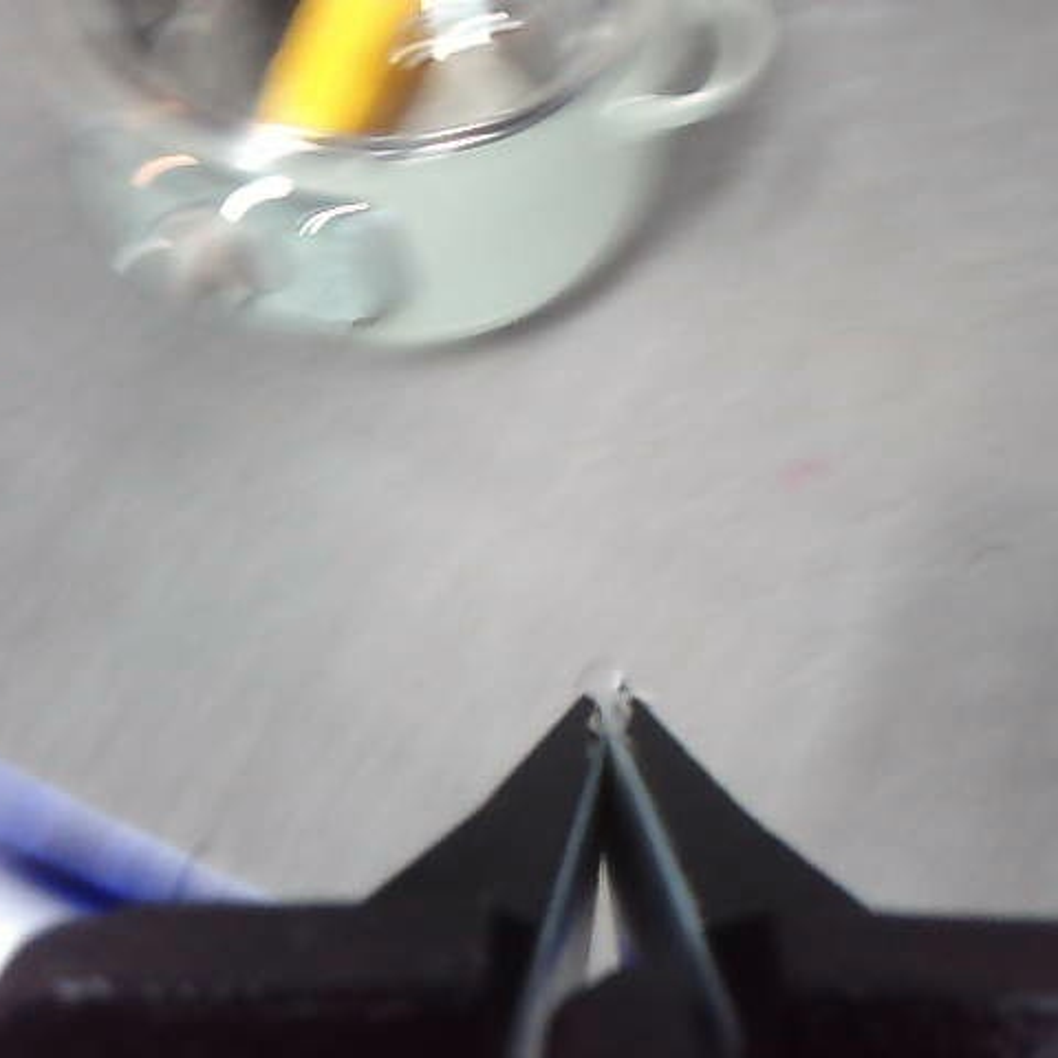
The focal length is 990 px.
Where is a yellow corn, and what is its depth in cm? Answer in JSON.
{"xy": [336, 58], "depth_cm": 40.3}
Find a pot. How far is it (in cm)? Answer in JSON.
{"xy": [446, 219], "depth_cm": 35.5}
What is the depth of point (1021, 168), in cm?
52.2
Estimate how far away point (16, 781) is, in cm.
37.5
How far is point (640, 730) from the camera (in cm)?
11.5
